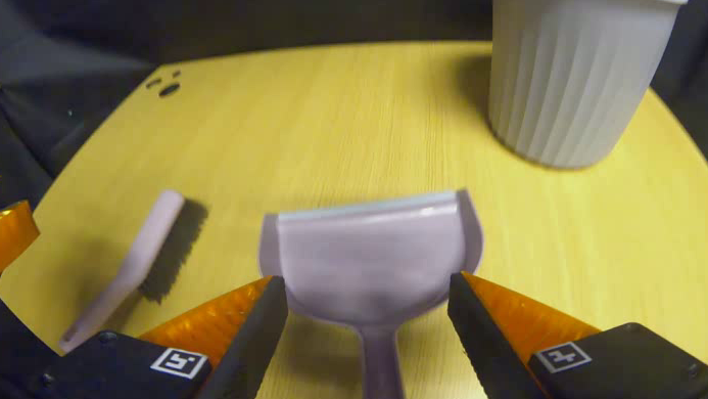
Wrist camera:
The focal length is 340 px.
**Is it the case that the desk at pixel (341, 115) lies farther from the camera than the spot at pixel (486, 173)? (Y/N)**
Y

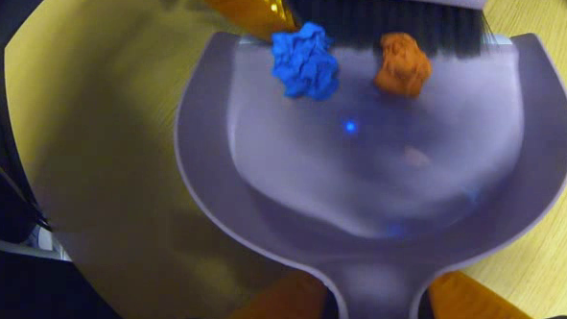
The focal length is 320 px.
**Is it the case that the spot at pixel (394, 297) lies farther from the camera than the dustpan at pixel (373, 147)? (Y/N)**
N

